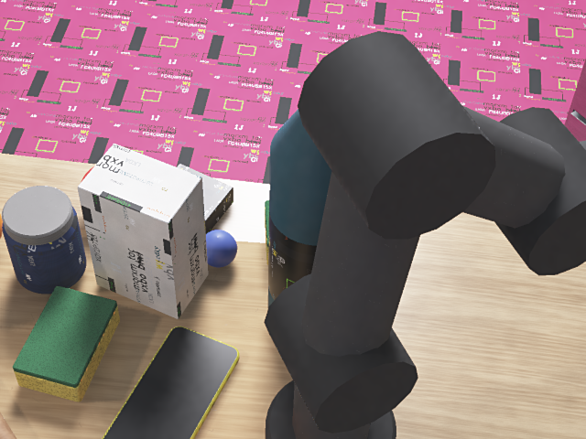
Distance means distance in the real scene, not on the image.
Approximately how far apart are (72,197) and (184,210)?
0.24 metres

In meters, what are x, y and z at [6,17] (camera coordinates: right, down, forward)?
(-0.709, -0.500, 2.545)

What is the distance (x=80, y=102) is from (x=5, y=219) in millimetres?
1394

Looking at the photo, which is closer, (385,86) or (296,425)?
(385,86)

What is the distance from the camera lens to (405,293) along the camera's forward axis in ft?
3.55

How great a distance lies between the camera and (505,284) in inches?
42.97

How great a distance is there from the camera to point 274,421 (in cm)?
94.1

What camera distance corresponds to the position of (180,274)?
1011 mm

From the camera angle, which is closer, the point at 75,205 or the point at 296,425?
the point at 296,425

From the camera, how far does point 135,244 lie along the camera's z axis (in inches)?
38.77

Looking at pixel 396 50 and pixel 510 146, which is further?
pixel 510 146

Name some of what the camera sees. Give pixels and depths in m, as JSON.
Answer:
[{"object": "sponge", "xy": [67, 344], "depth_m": 0.989}, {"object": "box", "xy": [146, 230], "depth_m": 0.957}]

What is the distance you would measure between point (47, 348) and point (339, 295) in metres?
0.37

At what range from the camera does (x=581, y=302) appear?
1.08 meters

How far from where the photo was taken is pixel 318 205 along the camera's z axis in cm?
87.8

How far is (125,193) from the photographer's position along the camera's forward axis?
3.131 ft

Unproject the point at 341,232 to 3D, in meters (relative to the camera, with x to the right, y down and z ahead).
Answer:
(0.033, 0.009, 0.697)

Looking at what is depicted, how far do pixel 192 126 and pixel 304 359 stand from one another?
1564mm
